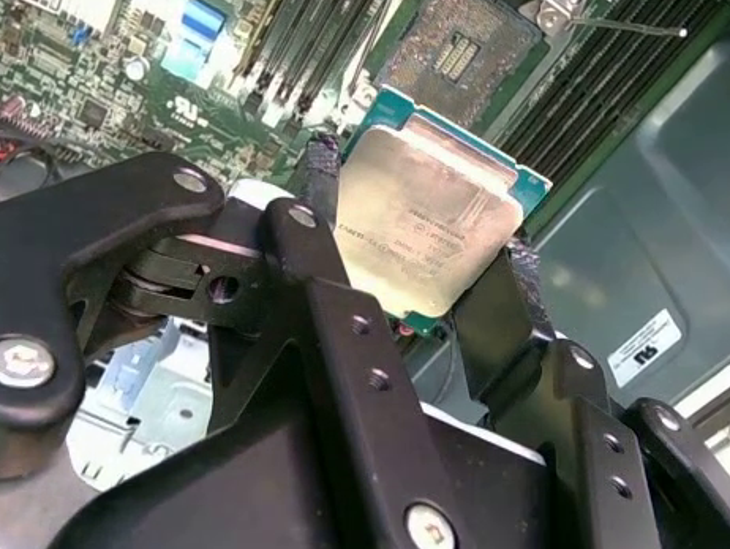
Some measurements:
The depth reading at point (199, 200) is ten centimetres.
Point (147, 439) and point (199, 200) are twenty-four centimetres apart.
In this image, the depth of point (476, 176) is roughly fourteen centimetres.
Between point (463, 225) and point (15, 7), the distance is twenty-four centimetres.
